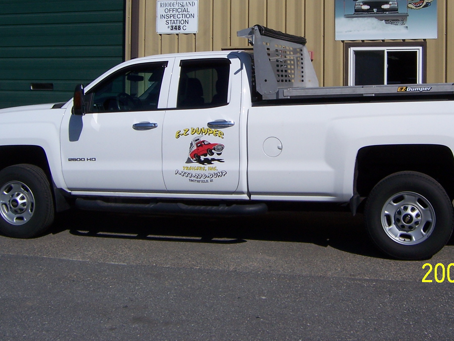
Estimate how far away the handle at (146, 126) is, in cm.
607.7
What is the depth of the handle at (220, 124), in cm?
589.4
